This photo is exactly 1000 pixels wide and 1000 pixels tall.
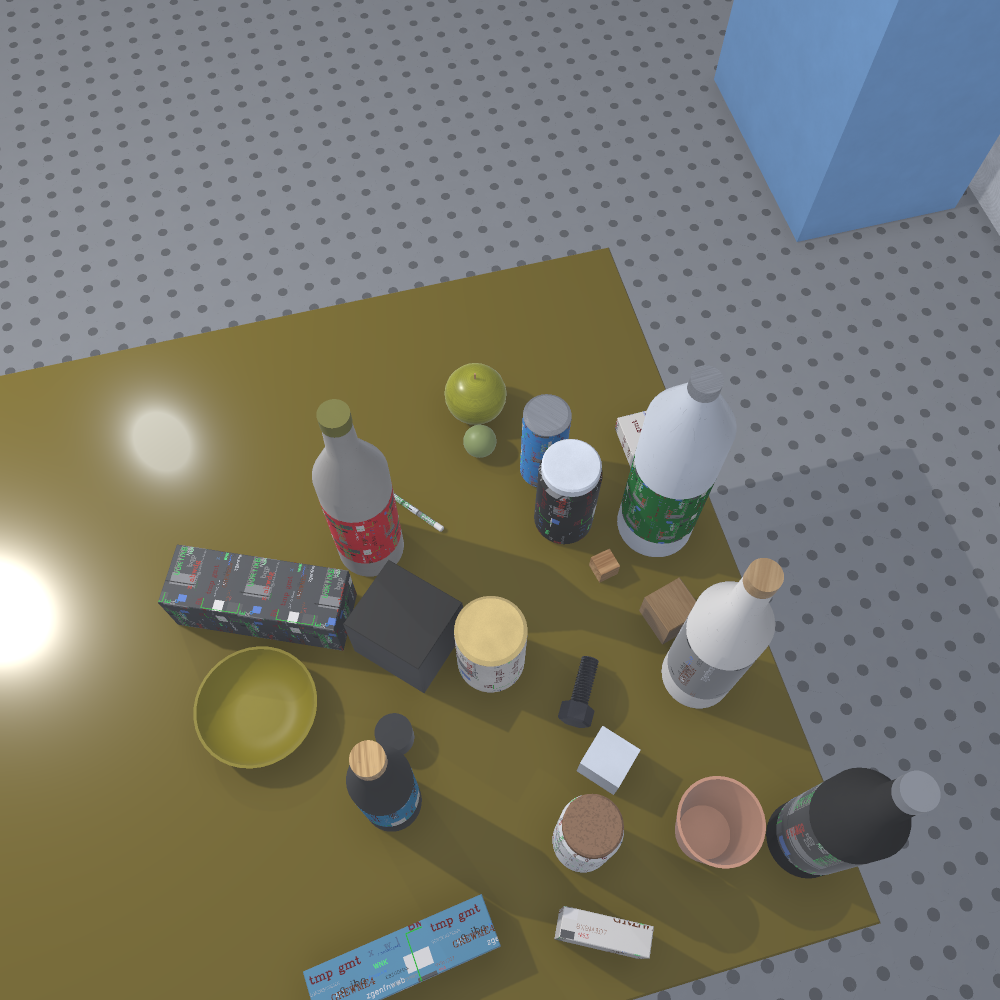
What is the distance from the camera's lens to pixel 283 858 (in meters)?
0.984

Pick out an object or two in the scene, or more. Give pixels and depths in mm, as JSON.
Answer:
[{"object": "cup", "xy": [720, 822], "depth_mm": 999}, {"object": "jar", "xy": [567, 491], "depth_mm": 1012}]

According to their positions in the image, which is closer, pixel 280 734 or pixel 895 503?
pixel 280 734

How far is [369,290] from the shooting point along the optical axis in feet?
6.756

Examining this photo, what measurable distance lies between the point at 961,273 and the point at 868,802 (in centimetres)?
165.1

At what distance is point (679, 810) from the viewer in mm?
925

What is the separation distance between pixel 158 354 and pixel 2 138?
1.378 meters

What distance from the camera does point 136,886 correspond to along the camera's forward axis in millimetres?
972

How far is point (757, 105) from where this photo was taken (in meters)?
2.149

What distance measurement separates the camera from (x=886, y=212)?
83.10 inches

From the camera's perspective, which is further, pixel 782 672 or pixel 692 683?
pixel 782 672

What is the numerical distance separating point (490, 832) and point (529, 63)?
195.2 cm

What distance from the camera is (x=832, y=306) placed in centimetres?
205.1

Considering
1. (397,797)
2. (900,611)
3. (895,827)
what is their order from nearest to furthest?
(895,827) < (397,797) < (900,611)

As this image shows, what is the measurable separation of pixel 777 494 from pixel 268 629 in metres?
1.134

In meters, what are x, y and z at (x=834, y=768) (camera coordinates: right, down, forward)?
(0.563, 0.452, 1.637)

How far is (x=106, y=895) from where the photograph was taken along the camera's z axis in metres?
0.968

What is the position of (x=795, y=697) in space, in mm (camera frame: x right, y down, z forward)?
(513, 343, 1689)
